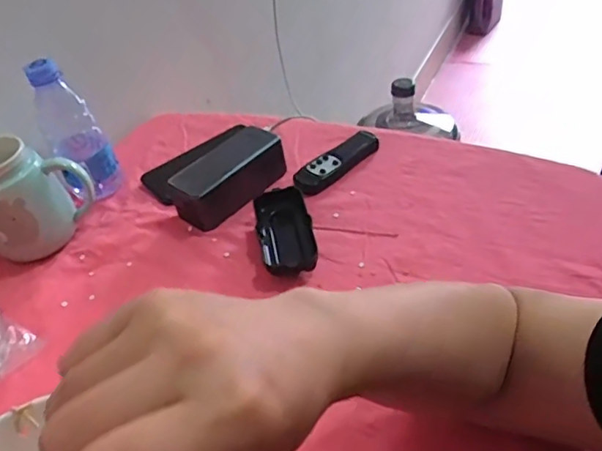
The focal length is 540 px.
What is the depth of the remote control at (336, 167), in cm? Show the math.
Opposite edges: (297, 188), (375, 135)
Physical span parallel to the image plane ≈ 10.8 cm
Apparent span = sqrt((375 - 297)^2 + (188 - 135)^2) = 94 px
Distance = focal length * physical span / apparent span = 540 * 10.8 / 94 = 62.0 cm
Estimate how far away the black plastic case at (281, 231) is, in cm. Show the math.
Opposite edges: (276, 188), (293, 275)
Physical span parallel to the image plane ≈ 8.8 cm
Apparent span = sqrt((293 - 276)^2 + (275 - 188)^2) = 89 px
Distance = focal length * physical span / apparent span = 540 * 8.8 / 89 = 53.4 cm
